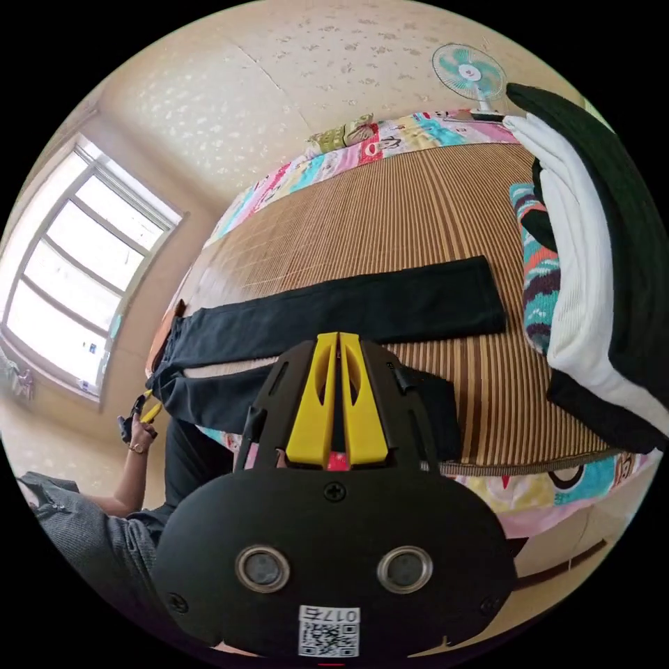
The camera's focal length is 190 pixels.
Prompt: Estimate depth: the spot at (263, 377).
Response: 30.0 cm

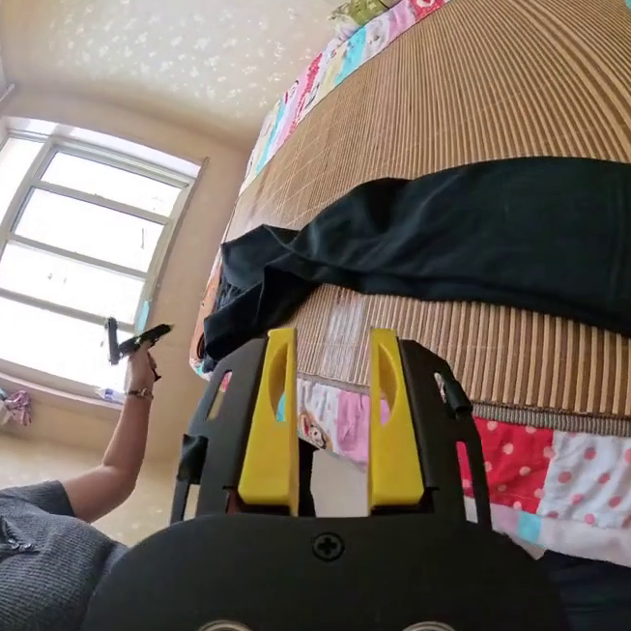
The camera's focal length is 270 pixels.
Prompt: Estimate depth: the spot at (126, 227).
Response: 160.4 cm

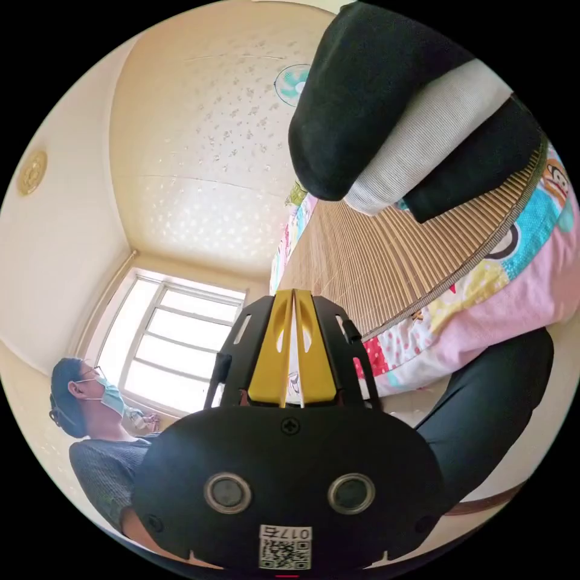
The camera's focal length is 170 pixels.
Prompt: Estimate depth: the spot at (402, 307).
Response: 23.6 cm

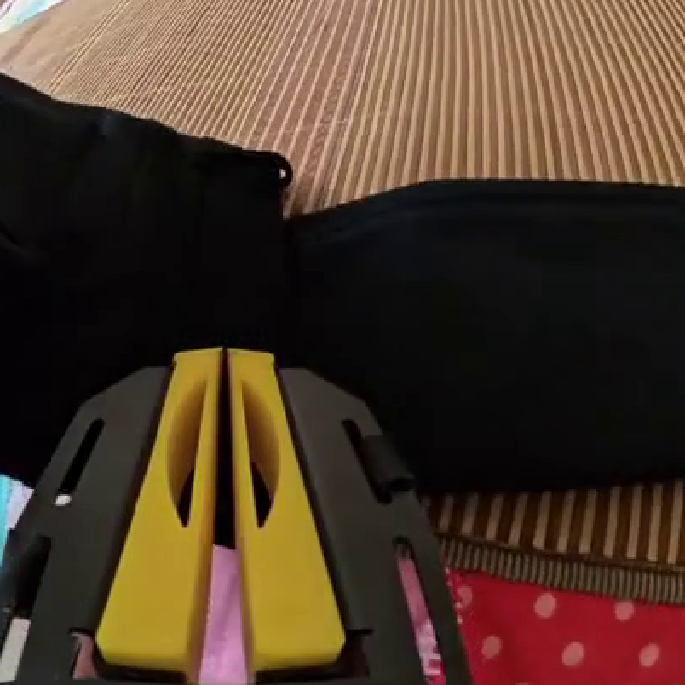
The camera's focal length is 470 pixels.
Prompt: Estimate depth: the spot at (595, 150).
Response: 21.1 cm

